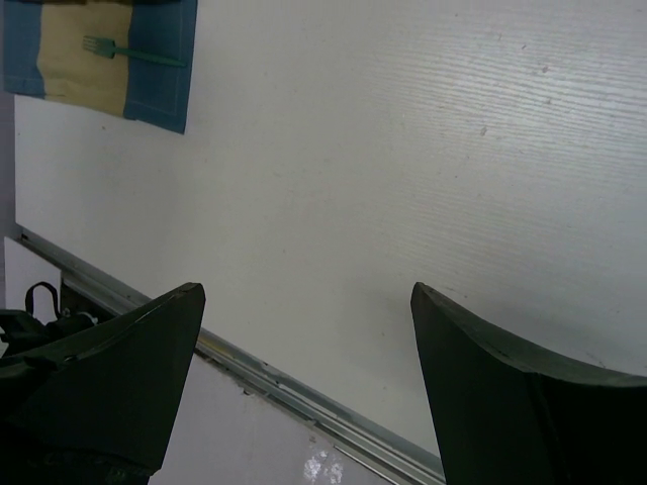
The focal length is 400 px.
Input: If you measured from the camera, how much farther would the spot at pixel (167,251) be than the spot at pixel (504,207) (mm)? No need to be exact. Leave out the unit.
Output: 208
Input: How far does the spot at pixel (76,249) lie from the point of view of this shot (mm)? No need to be exact. Leave out the unit.
Output: 623
Input: Which one is closer up, the spot at pixel (381,309) or the spot at pixel (90,453)?
Output: spot at pixel (90,453)
Input: In this picture, how far from the camera is the spot at pixel (210,85) (mm)? No need to be exact. Leave out the unit.
Output: 436
Input: the depth at the spot at pixel (268,69) (mm)? No need to be exact. Leave out the unit.
Output: 395
Input: Find the distance between the spot at pixel (210,85) and the spot at pixel (381,309). (Unit: mm) No need to be exact. Leave out the unit.
Output: 305
